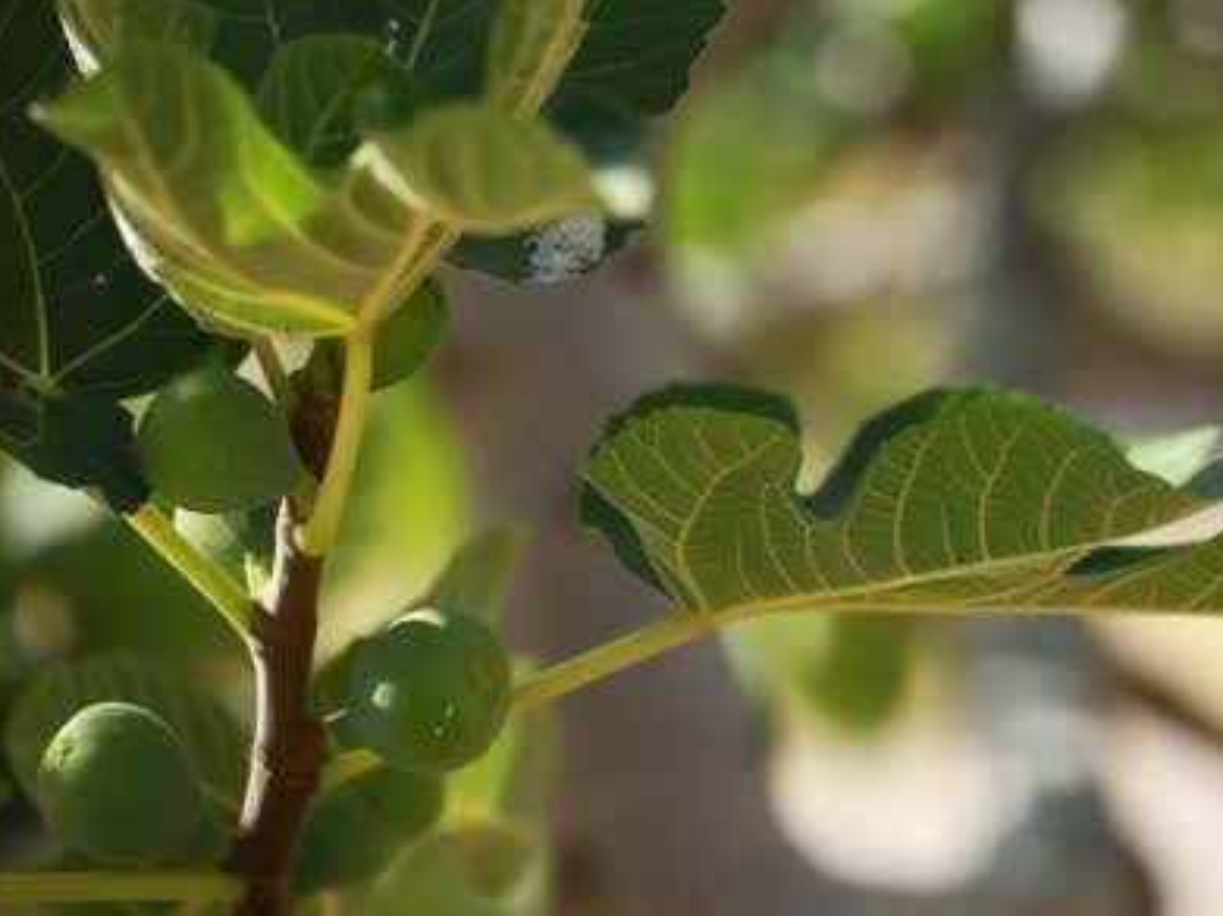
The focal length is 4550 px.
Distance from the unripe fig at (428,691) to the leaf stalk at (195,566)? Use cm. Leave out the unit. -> 6.6
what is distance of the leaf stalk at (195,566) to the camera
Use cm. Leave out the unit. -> 76.1
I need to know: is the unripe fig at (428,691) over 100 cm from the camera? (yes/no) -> No
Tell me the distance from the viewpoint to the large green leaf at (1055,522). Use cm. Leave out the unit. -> 74.5
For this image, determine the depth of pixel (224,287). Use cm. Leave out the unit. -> 70.7
